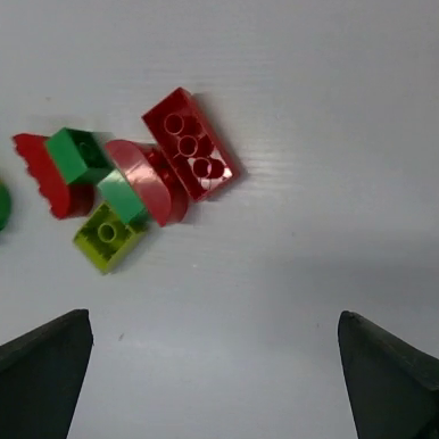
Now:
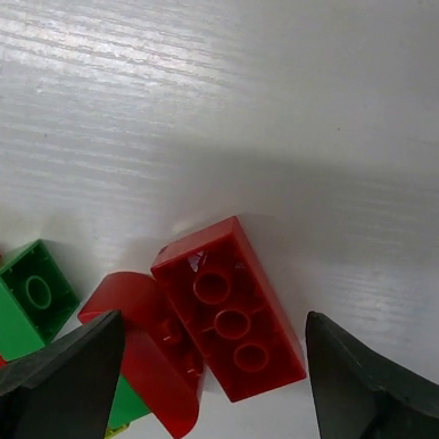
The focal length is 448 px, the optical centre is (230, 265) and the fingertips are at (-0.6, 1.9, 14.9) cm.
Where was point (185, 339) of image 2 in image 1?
[164, 160]
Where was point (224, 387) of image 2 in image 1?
[189, 191]
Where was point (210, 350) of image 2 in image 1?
[178, 164]
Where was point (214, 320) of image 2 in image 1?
[177, 145]
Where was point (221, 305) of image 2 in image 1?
[180, 134]
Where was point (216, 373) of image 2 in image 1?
[183, 181]
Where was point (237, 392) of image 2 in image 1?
[196, 194]
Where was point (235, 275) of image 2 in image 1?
[187, 118]
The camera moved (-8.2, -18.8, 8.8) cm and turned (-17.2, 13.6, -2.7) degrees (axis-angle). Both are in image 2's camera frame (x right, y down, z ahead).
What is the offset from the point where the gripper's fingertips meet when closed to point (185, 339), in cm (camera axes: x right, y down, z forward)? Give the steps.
Match in image 1: (164, 160)
Lens distortion: small
Corrected for the turn = (164, 160) rotated by (17.2, -13.6, 2.7) degrees = (41, -19)
Parallax in y = -19 − 339 = -358 px
Pixels from centre = -19 − 265 = -284 px
Depth = (focal length × move down − pixels from centre × move ahead) ÷ parallax = (448 × (-18.8) − (-284) × 8.8) ÷ (-358) = (-8422.4 − (-2499.2)) ÷ (-358) = -5923.2 ÷ (-358) = 16.5 cm
Right of the camera = (x − centre x) × depth ÷ focal length = (185 − 230) × 16.5 ÷ 448 = -1.7 cm
Down from the camera = (y − centre y) × depth ÷ focal length = (339 − 265) × 16.5 ÷ 448 = 2.7 cm
Offset = (right, down, depth) − fingertips = (-1.7, 2.7, 16.5) − (-0.6, 1.9, 14.9) = (-1.1, 0.8, 1.6) cm
Between the fingers? maybe
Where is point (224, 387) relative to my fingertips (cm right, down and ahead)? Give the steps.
Match in image 1: (189, 191)
Lens distortion: small
Corrected for the turn = (189, 191) rotated by (17.2, -13.6, 2.7) degrees = (73, 27)
Parallax in y = 27 − 387 = -360 px
Pixels from centre = 27 − 265 = -238 px
Depth = (focal length × move down − pixels from centre × move ahead) ÷ parallax = (448 × (-18.8) − (-238) × 8.8) ÷ (-360) = (-8422.4 − (-2094.4)) ÷ (-360) = -6328 ÷ (-360) = 17.6 cm
Right of the camera = (x − centre x) × depth ÷ focal length = (224 − 230) × 17.6 ÷ 448 = -0.2 cm
Down from the camera = (y − centre y) × depth ÷ focal length = (387 − 265) × 17.6 ÷ 448 = 4.8 cm
Offset = (right, down, depth) − fingertips = (-0.2, 4.8, 17.6) − (-0.6, 1.9, 14.9) = (0.4, 2.9, 2.7) cm
Between the fingers? no
